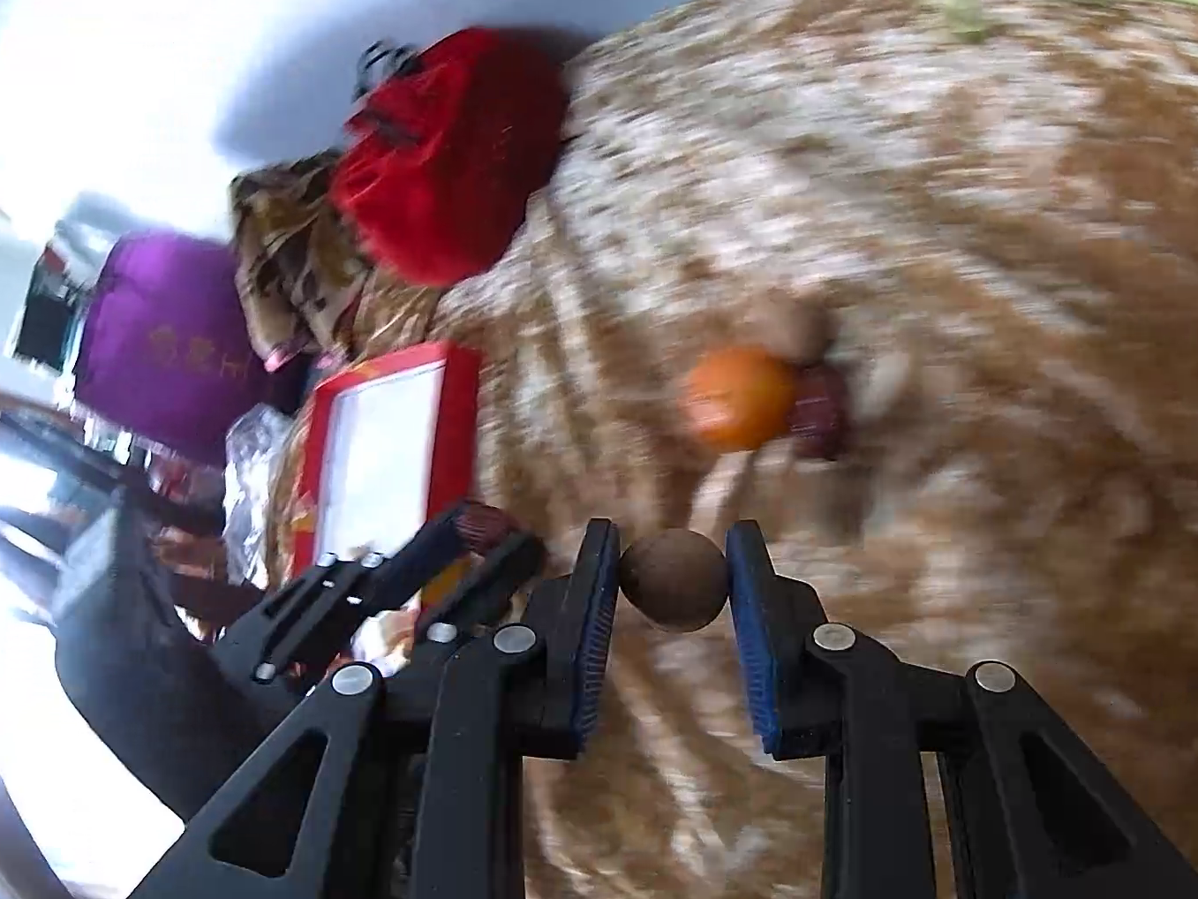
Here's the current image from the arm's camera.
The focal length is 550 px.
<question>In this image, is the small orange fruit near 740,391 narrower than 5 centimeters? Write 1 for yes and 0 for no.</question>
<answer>1</answer>
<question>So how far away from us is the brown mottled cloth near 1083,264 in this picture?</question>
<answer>11 centimeters or so.</answer>
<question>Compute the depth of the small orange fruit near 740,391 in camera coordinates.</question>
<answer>Its depth is about 17 centimeters.</answer>
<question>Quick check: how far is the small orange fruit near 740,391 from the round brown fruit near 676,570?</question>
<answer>I get 7 centimeters.</answer>
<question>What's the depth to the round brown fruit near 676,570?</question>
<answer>Close to 11 centimeters.</answer>
